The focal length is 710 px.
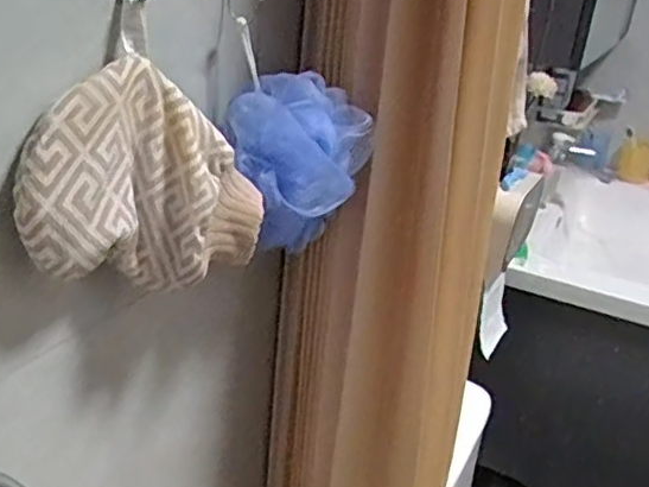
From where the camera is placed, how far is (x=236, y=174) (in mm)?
466

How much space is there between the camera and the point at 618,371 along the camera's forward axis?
132.1 cm

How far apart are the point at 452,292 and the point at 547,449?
0.972 metres

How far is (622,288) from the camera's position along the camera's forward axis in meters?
1.245

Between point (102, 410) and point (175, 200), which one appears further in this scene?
point (102, 410)

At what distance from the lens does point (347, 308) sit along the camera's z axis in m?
0.637

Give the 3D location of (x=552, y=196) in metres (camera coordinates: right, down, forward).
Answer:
(0.524, -0.108, 1.652)

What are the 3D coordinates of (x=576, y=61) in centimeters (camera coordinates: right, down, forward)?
(52.5, -38.0, 150.1)

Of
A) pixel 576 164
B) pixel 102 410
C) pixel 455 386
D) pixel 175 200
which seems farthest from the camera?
pixel 576 164

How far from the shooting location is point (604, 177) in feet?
5.327

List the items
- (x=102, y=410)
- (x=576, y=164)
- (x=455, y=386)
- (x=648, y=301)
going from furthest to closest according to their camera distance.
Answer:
(x=576, y=164)
(x=648, y=301)
(x=455, y=386)
(x=102, y=410)

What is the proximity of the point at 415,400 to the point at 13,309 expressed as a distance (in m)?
0.451

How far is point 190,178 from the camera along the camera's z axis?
433 millimetres

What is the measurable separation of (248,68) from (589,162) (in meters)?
1.264

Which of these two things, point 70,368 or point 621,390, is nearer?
point 70,368

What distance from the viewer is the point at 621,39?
5.028ft

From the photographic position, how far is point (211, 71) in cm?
51.1

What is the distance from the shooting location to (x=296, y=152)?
491 mm

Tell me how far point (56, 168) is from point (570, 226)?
1557 mm

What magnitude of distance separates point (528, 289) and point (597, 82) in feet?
2.200

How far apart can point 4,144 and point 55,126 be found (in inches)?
1.06

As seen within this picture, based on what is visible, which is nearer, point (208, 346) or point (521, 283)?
point (208, 346)

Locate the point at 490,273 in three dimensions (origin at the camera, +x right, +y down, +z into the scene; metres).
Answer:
(0.264, 0.048, 1.137)
